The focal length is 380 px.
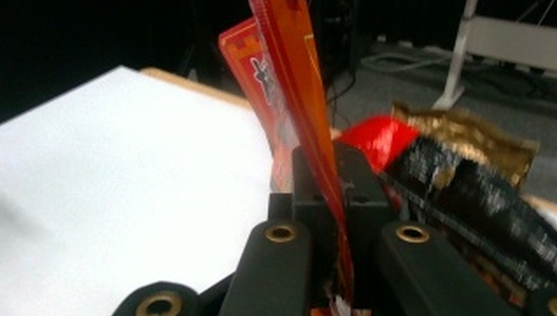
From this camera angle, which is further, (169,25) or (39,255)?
(169,25)

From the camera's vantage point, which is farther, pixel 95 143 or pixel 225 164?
pixel 95 143

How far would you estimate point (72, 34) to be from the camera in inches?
51.17

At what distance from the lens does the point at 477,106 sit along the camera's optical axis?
170.5 centimetres

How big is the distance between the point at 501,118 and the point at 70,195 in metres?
1.696

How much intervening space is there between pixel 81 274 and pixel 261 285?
0.392 metres

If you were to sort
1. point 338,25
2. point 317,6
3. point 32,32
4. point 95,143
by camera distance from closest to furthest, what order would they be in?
1. point 95,143
2. point 32,32
3. point 317,6
4. point 338,25

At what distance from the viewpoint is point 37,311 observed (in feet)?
1.169

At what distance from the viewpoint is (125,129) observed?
0.583m

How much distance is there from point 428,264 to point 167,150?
50.7 centimetres

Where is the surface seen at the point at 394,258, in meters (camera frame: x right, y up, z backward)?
(0.021, -0.018, -0.067)

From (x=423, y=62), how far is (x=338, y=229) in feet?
7.166

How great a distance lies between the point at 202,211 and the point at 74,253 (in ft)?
0.455

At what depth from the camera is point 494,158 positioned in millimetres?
226

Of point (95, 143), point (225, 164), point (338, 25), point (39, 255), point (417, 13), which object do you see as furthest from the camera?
point (417, 13)

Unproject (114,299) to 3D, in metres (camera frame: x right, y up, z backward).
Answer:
(-0.154, -0.133, -0.361)

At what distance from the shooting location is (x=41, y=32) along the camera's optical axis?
1.212 metres

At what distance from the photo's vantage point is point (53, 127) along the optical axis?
23.63 inches

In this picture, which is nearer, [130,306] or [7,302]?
[130,306]

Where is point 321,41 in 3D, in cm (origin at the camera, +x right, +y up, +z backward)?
(19.9, 53.7, -174.8)

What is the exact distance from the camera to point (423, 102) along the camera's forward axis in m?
1.756

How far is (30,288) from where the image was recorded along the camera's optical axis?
0.377 metres

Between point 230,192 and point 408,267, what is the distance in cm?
41.0
